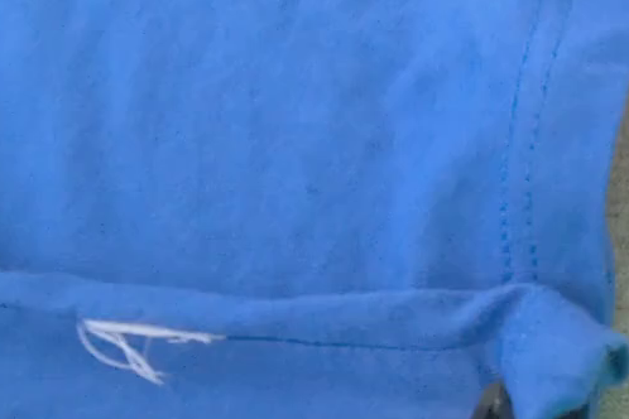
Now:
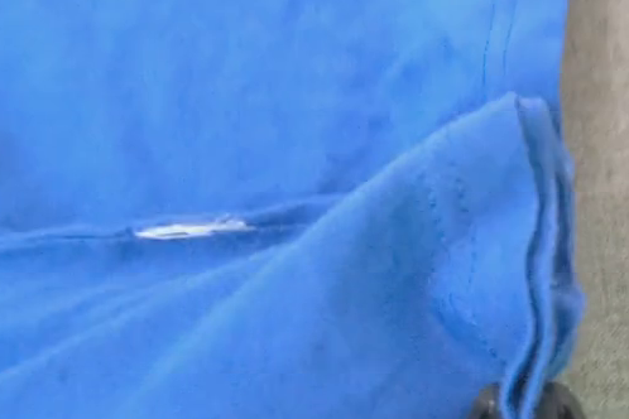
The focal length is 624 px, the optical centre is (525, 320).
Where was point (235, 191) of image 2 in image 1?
[193, 218]
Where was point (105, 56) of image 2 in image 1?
[76, 36]
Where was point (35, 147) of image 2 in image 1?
out of view
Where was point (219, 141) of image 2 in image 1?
[184, 152]
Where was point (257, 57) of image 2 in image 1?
[244, 45]
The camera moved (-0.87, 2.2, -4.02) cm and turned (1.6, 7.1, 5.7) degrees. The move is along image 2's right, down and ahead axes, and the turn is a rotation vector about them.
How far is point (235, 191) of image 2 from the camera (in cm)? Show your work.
Match in image 1: (193, 218)
Lens distortion: small
Corrected for the turn = (193, 218) rotated by (-1.6, -7.1, -5.7) degrees = (79, 268)
Shift in x = 79 - 235 = -156 px
Pixels from centre = 79 - 525 = -446 px
Depth = (focal length · move right - pixels from centre · move ahead) / shift = (624 · (-0.87) - (-446) · (-4.02)) / (-156) = (-542.88 - 1792.92) / (-156) = -2335.8 / (-156) = 15.0 cm
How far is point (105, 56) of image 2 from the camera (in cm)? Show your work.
Match in image 1: (76, 36)
Lens distortion: too large to triangulate
Estimated depth ≈ 16.2 cm
